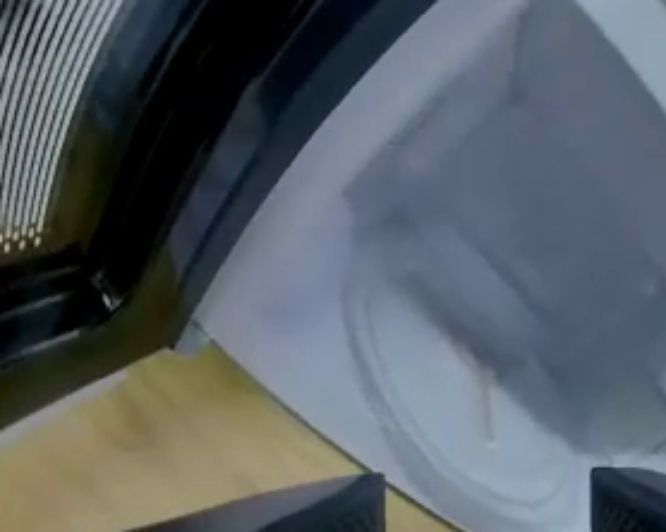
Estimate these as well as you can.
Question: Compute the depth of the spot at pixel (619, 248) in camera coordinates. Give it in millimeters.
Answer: I'd estimate 295 mm.

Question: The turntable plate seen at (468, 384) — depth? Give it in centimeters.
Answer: Approximately 23.3 cm.

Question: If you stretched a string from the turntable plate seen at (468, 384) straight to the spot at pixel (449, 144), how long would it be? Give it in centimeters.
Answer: Somewhere around 23.5 cm.

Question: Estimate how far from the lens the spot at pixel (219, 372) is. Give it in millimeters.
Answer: Its depth is about 190 mm.

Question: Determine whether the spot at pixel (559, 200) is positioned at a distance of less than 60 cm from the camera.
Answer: Yes.

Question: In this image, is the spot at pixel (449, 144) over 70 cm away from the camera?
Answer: No.

